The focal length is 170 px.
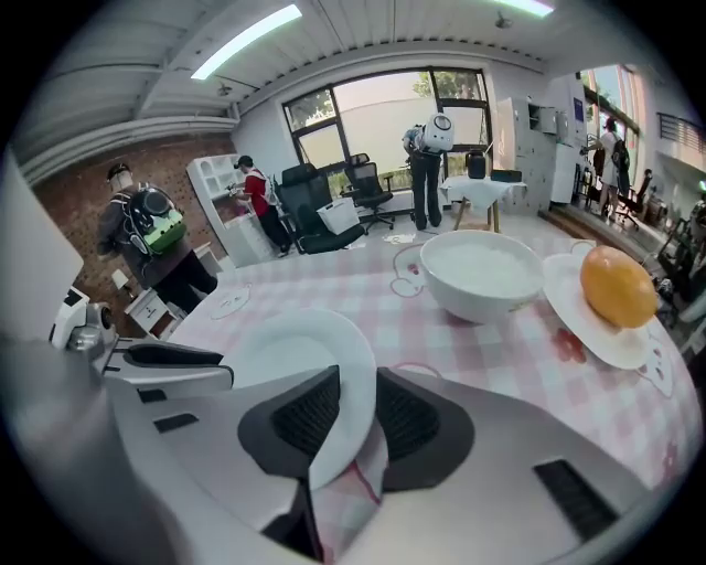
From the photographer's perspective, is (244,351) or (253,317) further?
(253,317)

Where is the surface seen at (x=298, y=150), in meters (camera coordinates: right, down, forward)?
(-1.100, -2.507, 2.515)

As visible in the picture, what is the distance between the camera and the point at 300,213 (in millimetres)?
1429

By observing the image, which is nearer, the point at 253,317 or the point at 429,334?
the point at 429,334

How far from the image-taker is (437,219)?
6.630ft

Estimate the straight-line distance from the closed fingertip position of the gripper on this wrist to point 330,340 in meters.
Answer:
0.022

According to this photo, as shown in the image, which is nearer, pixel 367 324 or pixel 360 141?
pixel 367 324

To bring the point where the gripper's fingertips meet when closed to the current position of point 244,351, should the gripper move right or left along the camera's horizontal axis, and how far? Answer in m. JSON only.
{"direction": "left", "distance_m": 0.097}

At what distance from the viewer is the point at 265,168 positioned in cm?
252.3

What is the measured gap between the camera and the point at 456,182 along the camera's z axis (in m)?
1.000

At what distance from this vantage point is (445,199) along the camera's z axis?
2.357 metres

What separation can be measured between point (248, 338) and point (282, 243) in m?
2.584

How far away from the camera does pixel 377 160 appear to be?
256.4 centimetres

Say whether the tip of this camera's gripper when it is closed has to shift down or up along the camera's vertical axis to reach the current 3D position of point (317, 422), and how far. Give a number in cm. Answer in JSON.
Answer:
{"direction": "down", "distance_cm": 2.4}

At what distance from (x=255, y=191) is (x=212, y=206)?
0.772m

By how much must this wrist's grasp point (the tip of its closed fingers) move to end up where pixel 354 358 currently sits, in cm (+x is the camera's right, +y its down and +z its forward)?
(0.5, -0.4, 0.1)

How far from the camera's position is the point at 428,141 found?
1.264 metres

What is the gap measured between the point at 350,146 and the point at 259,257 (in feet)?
8.117

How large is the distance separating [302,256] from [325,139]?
11.190ft

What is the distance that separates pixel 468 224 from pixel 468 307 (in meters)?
2.417

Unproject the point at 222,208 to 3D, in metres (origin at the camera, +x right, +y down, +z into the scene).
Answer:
(-2.160, -1.237, 2.096)

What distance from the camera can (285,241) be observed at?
2.402m

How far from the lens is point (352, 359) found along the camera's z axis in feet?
0.352

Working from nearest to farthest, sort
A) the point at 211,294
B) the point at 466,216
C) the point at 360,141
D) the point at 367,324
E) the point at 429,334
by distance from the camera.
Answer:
the point at 429,334
the point at 367,324
the point at 211,294
the point at 466,216
the point at 360,141

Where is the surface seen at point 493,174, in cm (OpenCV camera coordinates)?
(94.3, -76.7, 83.9)

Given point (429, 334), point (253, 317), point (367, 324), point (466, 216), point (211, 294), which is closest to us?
point (429, 334)

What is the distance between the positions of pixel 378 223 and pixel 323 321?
108.36 inches
